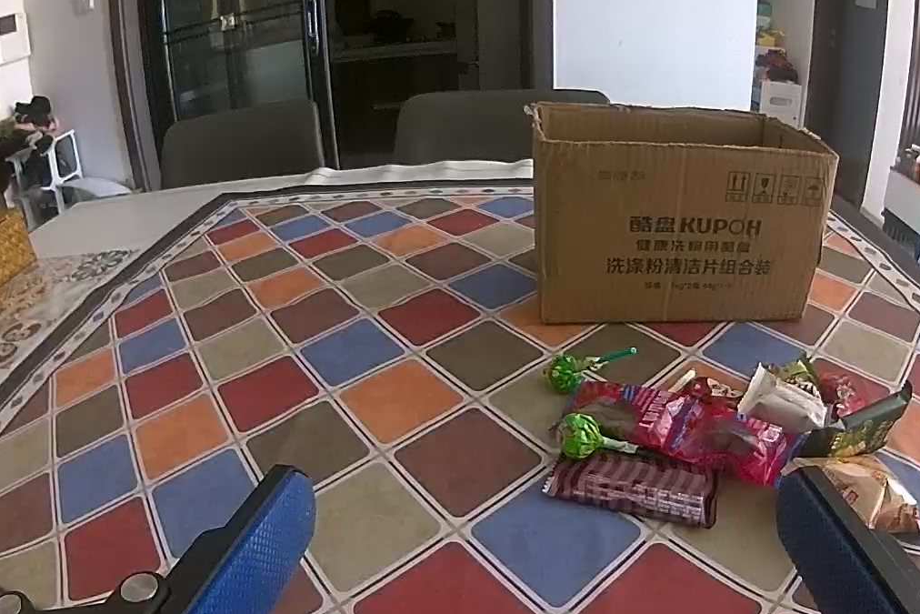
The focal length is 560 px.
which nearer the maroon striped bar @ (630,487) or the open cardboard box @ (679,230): the maroon striped bar
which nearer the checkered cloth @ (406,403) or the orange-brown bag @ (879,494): the orange-brown bag
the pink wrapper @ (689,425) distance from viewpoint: 31.6 cm
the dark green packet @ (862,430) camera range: 27.6 cm
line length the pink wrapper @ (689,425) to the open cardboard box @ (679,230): 15.5 cm
